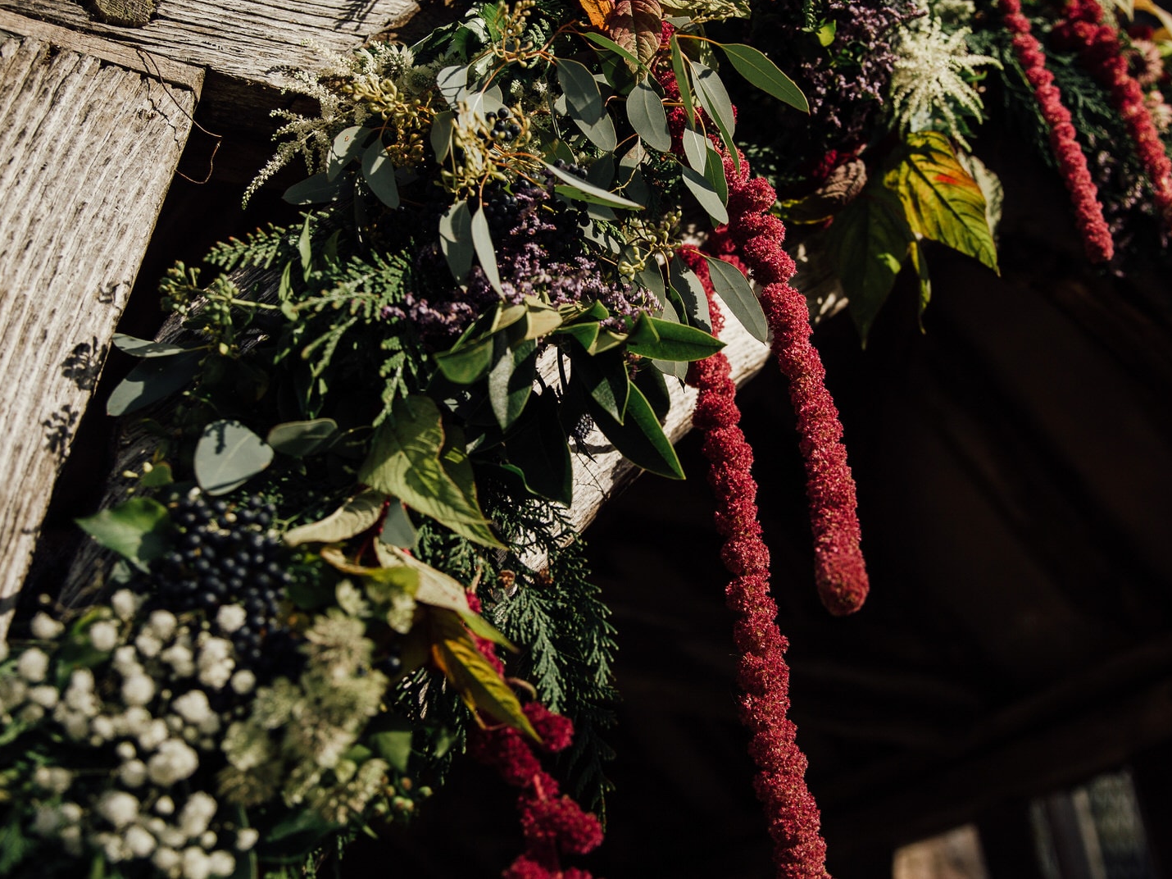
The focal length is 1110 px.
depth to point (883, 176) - 640 mm.
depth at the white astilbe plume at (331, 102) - 493 mm.
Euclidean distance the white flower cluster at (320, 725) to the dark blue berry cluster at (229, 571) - 65 mm.
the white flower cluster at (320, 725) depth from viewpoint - 373 mm.
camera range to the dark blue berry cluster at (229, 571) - 396 mm.
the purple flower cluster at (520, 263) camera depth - 472 mm.
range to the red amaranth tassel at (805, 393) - 481 mm.
